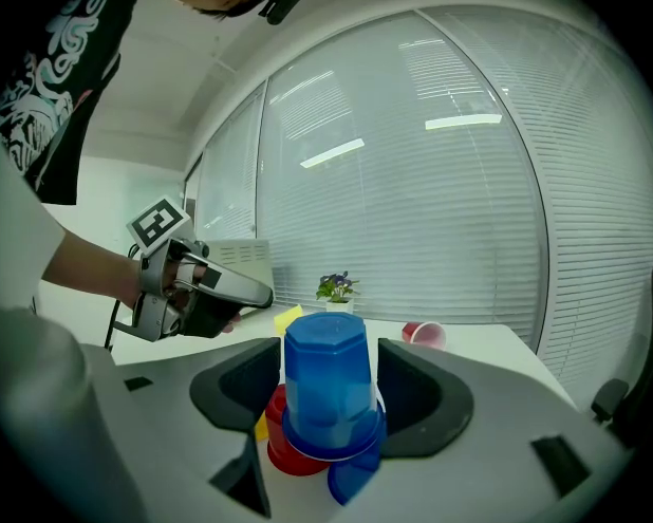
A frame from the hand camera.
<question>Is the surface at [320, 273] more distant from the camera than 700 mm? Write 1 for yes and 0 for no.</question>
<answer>0</answer>
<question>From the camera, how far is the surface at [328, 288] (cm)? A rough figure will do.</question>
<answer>Along the camera's viewing axis, the surface at [328, 288] is 44 cm out.</answer>
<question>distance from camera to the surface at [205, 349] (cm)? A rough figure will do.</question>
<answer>The distance from the camera to the surface at [205, 349] is 31 cm.</answer>
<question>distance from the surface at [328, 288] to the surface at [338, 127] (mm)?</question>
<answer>The estimated distance from the surface at [338, 127] to the surface at [328, 288] is 603 mm.</answer>
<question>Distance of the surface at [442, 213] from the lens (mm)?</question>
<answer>Measured from the camera, the surface at [442, 213] is 366 mm away.</answer>
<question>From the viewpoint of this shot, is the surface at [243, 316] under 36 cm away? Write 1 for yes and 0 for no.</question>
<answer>0</answer>
